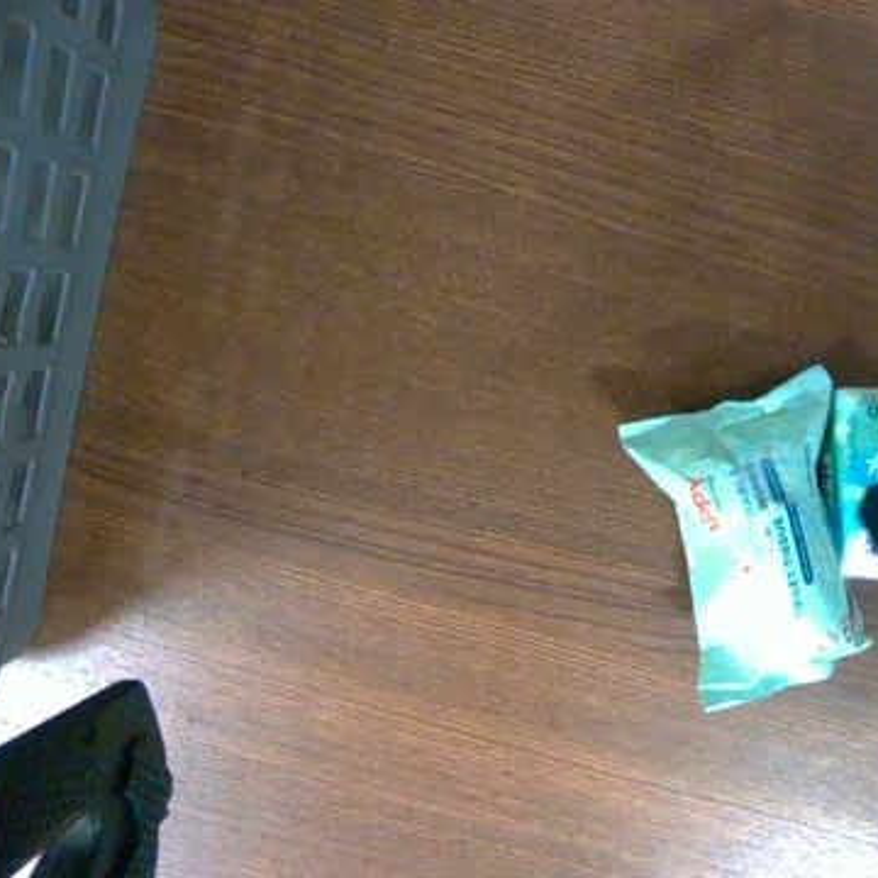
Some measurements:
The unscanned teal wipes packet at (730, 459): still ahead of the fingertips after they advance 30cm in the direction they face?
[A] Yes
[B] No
[B] No

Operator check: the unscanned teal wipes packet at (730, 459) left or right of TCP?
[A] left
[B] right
[B] right

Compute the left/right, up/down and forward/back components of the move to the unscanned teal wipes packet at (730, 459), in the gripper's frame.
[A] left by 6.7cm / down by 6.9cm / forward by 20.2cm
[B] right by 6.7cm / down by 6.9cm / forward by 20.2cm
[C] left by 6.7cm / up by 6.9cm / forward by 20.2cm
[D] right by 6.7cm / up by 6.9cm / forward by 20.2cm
[B] right by 6.7cm / down by 6.9cm / forward by 20.2cm

